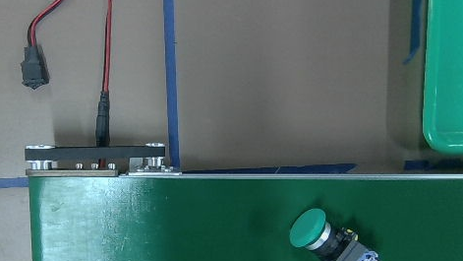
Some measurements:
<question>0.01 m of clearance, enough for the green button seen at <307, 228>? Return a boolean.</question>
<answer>false</answer>
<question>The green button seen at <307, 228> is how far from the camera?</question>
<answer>It's roughly 39.9 cm from the lens.</answer>
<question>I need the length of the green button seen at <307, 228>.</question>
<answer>around 3.9 cm</answer>
